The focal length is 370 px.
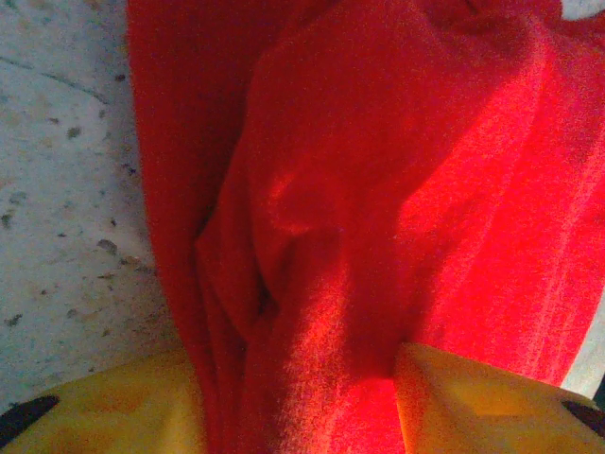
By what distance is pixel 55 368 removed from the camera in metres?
0.07

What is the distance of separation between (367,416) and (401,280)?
0.04m

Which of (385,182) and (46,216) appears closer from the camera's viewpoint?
(46,216)

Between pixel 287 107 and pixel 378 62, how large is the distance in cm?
2.3

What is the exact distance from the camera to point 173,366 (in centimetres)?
7.5

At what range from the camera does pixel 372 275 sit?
0.299 feet

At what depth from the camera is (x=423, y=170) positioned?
0.293ft

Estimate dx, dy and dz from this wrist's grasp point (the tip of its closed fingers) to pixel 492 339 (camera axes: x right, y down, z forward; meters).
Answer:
(0.069, 0.007, 0.042)

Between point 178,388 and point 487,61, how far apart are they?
0.10 m

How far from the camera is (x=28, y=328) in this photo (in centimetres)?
6.9

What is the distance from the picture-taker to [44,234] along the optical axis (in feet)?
0.21

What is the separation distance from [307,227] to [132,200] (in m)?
0.04

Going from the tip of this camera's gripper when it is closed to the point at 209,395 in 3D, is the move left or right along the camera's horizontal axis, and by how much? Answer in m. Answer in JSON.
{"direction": "left", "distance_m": 0.023}

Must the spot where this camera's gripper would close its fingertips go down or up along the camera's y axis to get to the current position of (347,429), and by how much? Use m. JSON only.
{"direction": "down", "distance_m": 0.020}

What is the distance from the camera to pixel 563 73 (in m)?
0.12

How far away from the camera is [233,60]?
0.07 m

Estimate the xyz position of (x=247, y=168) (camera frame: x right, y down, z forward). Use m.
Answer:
(-0.011, -0.011, 0.072)

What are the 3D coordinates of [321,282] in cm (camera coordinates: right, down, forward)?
(0.4, 1.2, 7.8)

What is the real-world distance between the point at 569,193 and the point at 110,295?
158mm

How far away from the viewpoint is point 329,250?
0.08 meters

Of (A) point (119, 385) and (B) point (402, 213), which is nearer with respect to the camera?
(A) point (119, 385)

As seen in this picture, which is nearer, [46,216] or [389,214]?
[46,216]

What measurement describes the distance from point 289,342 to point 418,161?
5.1cm

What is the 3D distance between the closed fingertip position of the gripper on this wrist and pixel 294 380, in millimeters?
16

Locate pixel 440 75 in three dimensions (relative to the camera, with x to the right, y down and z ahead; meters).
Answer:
(0.032, -0.034, 0.083)
